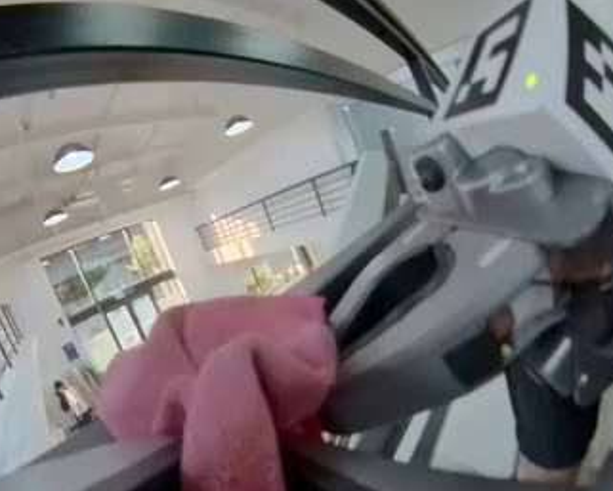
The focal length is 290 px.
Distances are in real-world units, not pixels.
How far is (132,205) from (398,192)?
5757 millimetres

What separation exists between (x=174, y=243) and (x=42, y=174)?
3.56m

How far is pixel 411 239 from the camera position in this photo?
161mm

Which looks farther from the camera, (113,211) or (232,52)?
(113,211)

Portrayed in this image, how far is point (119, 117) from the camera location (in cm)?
389.7

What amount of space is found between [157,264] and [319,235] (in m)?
4.16

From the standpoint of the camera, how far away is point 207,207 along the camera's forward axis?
713.7 centimetres

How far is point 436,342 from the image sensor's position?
99mm

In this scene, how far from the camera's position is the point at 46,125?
303.6 cm

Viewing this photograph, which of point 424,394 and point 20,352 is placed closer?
point 424,394

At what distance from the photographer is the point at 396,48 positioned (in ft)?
2.19

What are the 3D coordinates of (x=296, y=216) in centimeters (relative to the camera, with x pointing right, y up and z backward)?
(-19.1, 60.7, -619.7)

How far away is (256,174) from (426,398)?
21.773 feet

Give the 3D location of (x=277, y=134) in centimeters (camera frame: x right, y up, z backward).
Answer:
(-53.3, 236.4, -608.4)

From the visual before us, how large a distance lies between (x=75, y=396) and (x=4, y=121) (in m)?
5.73

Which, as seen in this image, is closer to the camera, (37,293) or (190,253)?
(37,293)

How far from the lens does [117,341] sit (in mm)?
5649

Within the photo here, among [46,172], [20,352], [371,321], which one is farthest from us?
[46,172]

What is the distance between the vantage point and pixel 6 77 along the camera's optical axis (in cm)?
6.8

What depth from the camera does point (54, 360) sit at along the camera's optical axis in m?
4.39

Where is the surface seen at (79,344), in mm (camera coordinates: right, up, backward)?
(-5123, -2231, -4946)

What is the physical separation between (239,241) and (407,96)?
21.280 feet

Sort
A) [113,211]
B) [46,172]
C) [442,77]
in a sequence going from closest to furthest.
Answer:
[442,77] → [46,172] → [113,211]
